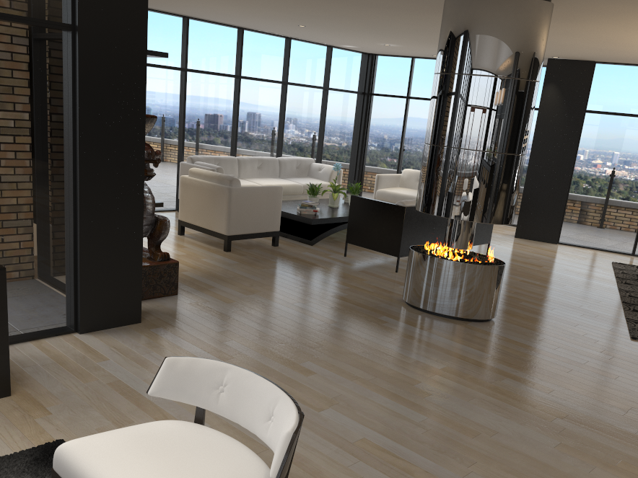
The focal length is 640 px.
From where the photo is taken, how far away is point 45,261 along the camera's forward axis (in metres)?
4.29

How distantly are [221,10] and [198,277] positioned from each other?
3.76 metres

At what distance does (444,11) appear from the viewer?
5.51m

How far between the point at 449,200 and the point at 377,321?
1.21 m

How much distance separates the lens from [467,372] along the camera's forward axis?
4475 millimetres

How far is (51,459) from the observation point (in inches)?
114

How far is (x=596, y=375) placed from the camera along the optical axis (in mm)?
4670

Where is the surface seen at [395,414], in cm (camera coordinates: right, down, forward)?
(45, 104, 372)

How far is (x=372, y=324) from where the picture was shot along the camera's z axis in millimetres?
5324

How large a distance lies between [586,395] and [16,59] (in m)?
4.24

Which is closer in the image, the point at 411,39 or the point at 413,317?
the point at 413,317

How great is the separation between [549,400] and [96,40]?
3.75 metres

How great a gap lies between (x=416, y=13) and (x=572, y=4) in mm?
1752

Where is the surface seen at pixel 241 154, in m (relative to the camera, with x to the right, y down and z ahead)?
(-1.25, -1.35, 10.39)

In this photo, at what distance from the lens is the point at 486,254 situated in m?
5.66

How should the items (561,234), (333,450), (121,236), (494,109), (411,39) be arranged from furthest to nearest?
(561,234) > (411,39) > (494,109) > (121,236) > (333,450)

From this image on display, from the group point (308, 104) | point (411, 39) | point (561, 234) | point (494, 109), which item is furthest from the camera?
point (308, 104)

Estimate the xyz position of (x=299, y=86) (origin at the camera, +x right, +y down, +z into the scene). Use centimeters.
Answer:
(-34, -256, 1099)

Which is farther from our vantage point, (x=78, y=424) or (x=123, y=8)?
(x=123, y=8)

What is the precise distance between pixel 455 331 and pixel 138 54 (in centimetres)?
326

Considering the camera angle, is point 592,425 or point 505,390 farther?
point 505,390

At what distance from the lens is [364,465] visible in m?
3.13

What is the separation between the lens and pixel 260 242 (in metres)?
8.04
